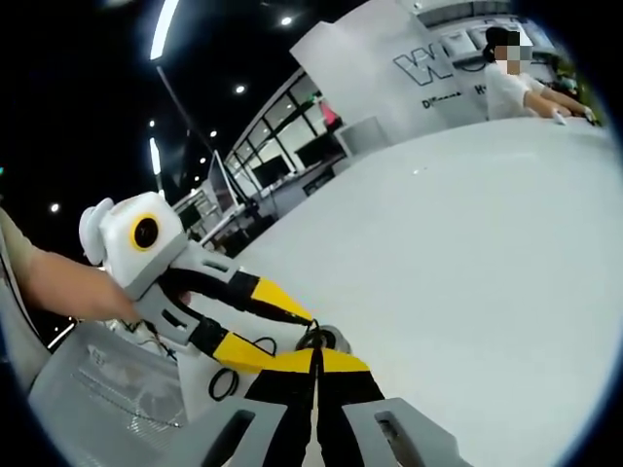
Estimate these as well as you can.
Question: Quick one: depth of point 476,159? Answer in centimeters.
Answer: 30.2 cm

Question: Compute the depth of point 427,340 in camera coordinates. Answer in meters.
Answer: 0.116 m

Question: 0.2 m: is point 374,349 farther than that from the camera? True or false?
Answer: false

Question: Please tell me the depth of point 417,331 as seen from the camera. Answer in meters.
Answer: 0.127 m

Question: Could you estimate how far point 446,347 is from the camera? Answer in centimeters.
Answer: 10.3 cm

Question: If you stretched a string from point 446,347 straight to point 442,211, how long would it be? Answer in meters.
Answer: 0.189 m

